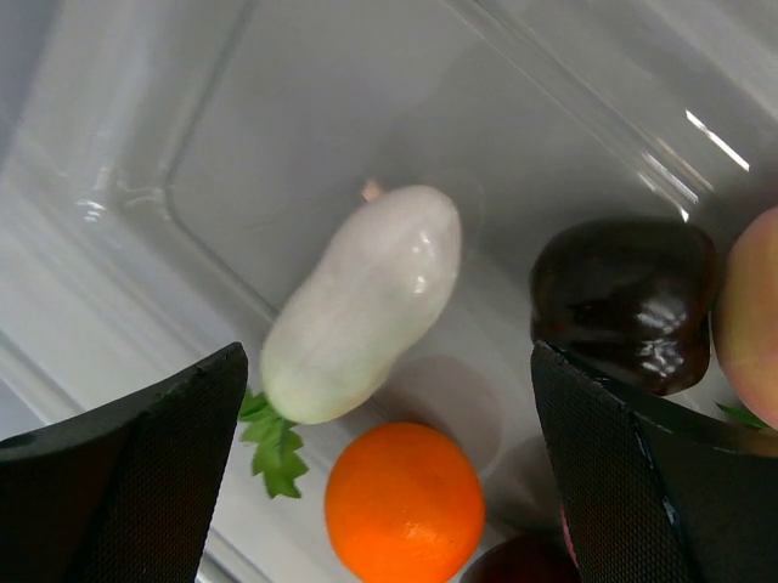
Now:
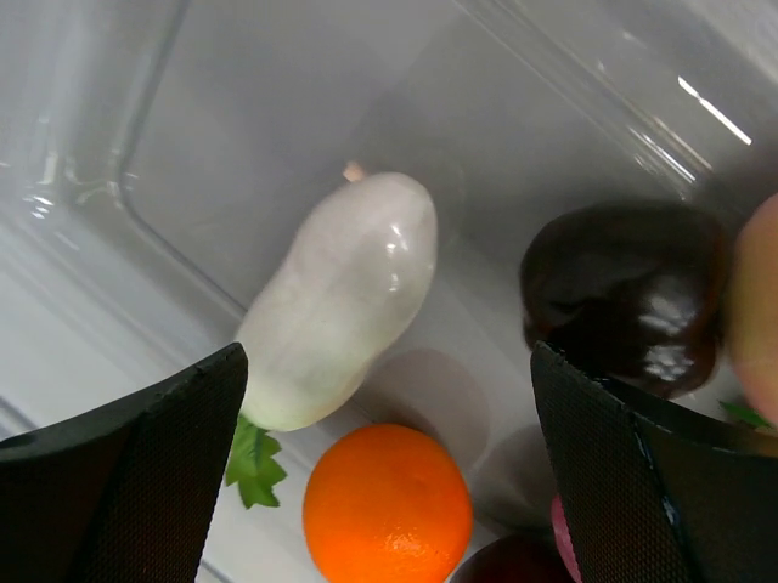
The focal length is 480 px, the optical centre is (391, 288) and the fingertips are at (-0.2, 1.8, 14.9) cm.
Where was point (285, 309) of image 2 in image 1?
[318, 308]
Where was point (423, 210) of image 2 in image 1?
[449, 220]
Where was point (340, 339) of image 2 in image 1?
[368, 337]
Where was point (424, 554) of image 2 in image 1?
[440, 542]
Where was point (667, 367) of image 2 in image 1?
[662, 364]
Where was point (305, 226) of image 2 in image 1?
[339, 232]
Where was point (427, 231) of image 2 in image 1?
[451, 239]
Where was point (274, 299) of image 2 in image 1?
[308, 299]
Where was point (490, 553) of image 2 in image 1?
[498, 553]
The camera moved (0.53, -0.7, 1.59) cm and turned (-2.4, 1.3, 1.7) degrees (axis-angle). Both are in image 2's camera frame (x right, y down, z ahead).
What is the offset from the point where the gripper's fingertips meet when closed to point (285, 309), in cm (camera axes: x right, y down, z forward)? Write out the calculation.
Same point in image 1: (318, 308)
Lens distortion: small
Without the rotation = (318, 308) rotated by (2.4, -1.3, -1.7) degrees = (307, 290)
Shift in x = 307 - 285 = 22 px
Pixels from centre = 307 - 391 = -84 px
Depth = (focal length * move right - pixels from centre * move ahead) / shift = (480 * 0.53 - (-84) * 1.59) / 22 = (254.4 - (-133.56)) / 22 = 387.96 / 22 = 17.6 cm
Right of the camera = (x - centre x) * depth / focal length = (285 - 391) * 17.6 / 480 = -3.9 cm
Down from the camera = (y - centre y) * depth / focal length = (309 - 288) * 17.6 / 480 = 0.8 cm
From the fingertips = (right, down, depth) - fingertips = (-3.9, 0.8, 17.6) - (-0.2, 1.8, 14.9) = (-3.7, -1.0, 2.7) cm
Would closing now pinch that exact spot? no
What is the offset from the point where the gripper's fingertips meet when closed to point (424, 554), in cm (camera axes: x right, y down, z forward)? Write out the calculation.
Same point in image 1: (440, 542)
Lens distortion: small
Without the rotation = (440, 542) rotated by (2.4, -1.3, -1.7) degrees = (435, 515)
Shift in y = 515 - 554 = -39 px
Pixels from centre = 515 - 288 = 227 px
Depth = (focal length * move down - pixels from centre * move ahead) / shift = (480 * (-0.7) - 227 * 1.59) / (-39) = (-336 - 360.93) / (-39) = -696.93 / (-39) = 17.9 cm
Right of the camera ≈ 1.3 cm
Down from the camera ≈ 10.1 cm
From the fingertips = (right, down, depth) - fingertips = (1.3, 10.1, 17.9) - (-0.2, 1.8, 14.9) = (1.5, 8.3, 3.0) cm
Would closing now pinch that exact spot? no
